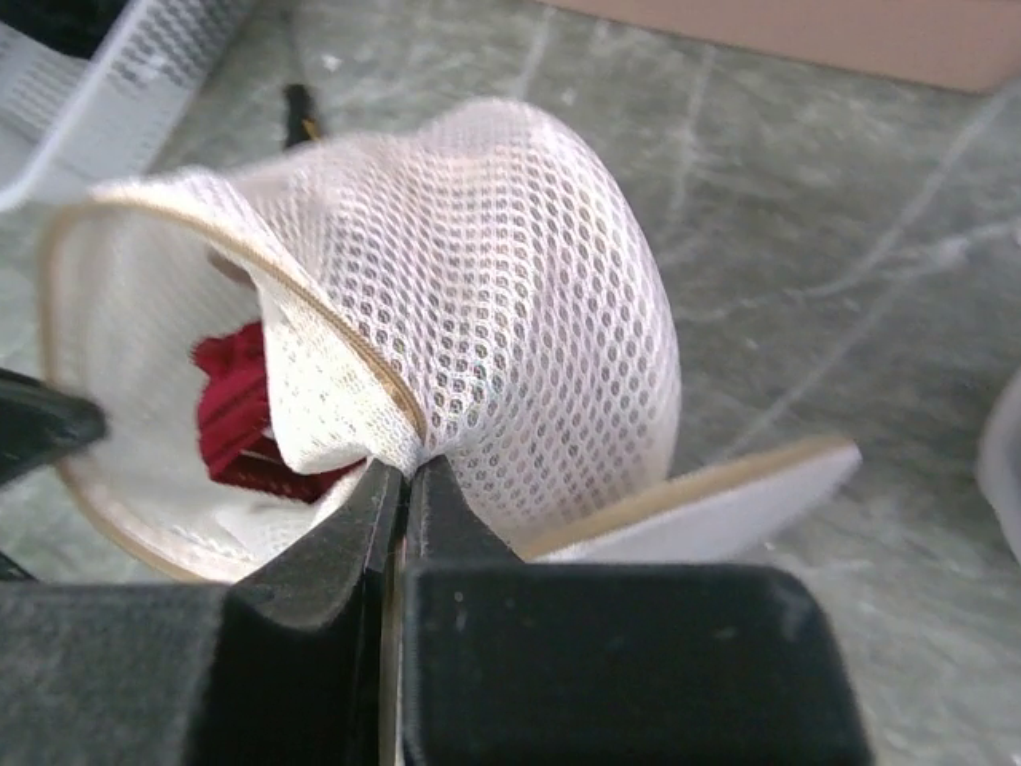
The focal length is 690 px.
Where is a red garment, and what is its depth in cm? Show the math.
Position in the image: (238, 450)
Edge pixels: (198, 343), (300, 499)
Span in the image = sqrt((300 - 198)^2 + (499 - 343)^2) = 186 px
Real span: about 6.1 cm
Distance = focal length * real span / span in the image = 690 * 6.1 / 186 = 22.6 cm
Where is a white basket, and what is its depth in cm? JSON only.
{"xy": [18, 123], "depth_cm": 58.2}
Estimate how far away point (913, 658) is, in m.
0.331
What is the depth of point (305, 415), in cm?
14.3
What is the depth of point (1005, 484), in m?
0.288
